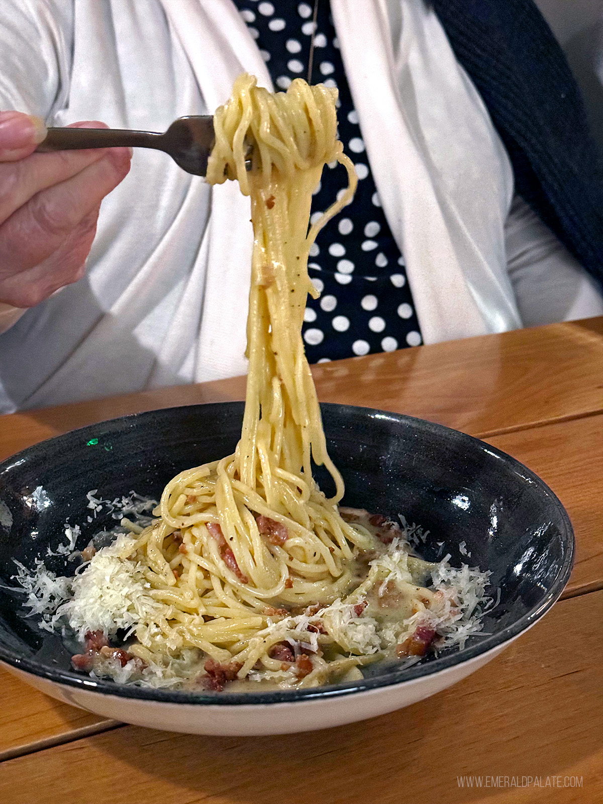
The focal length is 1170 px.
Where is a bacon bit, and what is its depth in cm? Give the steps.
Pixel: (226, 550)
Edges: (209, 522), (243, 583)
Size in pixels = √((243 - 209)² + (583 - 522)²) = 70 px
True size ≈ 3.4 cm
Depth = focal length · true size / size in pixels = 1170 · 3.4 / 70 = 56.8 cm
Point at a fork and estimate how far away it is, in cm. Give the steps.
Pixel: (173, 140)
Edges: (42, 140), (213, 142)
Size in pixels = √((213 - 42)² + (142 - 140)²) = 171 px
True size ≈ 7.8 cm
Depth = focal length · true size / size in pixels = 1170 · 7.8 / 171 = 53.4 cm
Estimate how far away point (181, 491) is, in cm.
59.4
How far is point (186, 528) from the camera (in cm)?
59.0
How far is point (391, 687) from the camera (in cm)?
40.9
